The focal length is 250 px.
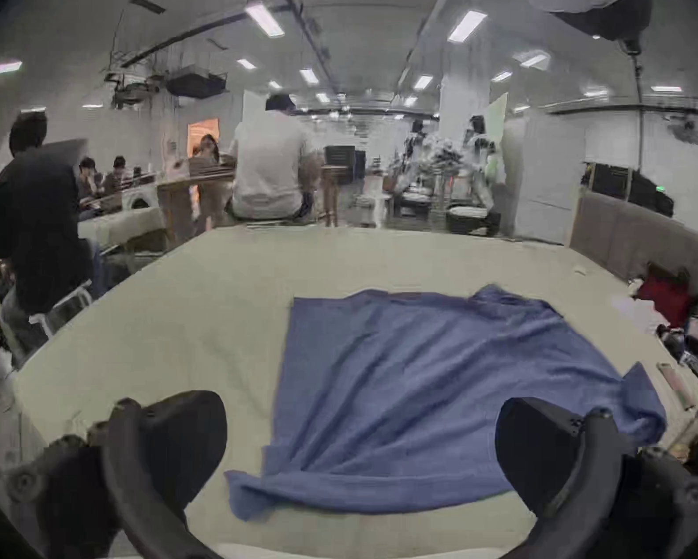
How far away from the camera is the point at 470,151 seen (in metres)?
2.508

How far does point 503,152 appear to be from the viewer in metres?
3.015

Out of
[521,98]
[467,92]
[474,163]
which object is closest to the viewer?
[474,163]

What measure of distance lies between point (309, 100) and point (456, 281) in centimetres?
843.5

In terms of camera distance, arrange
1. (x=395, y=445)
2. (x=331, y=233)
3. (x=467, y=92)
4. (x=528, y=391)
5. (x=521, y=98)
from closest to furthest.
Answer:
1. (x=395, y=445)
2. (x=528, y=391)
3. (x=331, y=233)
4. (x=467, y=92)
5. (x=521, y=98)

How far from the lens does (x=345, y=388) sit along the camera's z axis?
33.1cm

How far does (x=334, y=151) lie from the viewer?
7275 millimetres

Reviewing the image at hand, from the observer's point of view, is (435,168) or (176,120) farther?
(176,120)

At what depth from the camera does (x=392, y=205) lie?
3.715 meters

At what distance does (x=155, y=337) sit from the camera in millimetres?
419

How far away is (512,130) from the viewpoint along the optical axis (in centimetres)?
261.4

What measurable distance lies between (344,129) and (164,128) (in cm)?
545.9

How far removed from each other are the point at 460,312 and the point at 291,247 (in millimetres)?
638

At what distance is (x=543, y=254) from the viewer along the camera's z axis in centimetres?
94.3

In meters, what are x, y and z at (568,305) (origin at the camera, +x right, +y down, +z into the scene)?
(0.632, 0.076, 0.540)

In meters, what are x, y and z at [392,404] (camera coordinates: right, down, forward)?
(0.057, 0.167, 0.306)

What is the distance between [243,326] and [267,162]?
109.4 centimetres

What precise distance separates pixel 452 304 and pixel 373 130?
7875mm

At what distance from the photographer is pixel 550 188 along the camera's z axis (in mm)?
2454

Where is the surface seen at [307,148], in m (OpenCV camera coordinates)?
(-0.250, -0.765, 1.334)

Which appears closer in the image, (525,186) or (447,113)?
(525,186)

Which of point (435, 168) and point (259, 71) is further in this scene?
point (259, 71)

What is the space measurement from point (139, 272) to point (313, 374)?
80.4cm
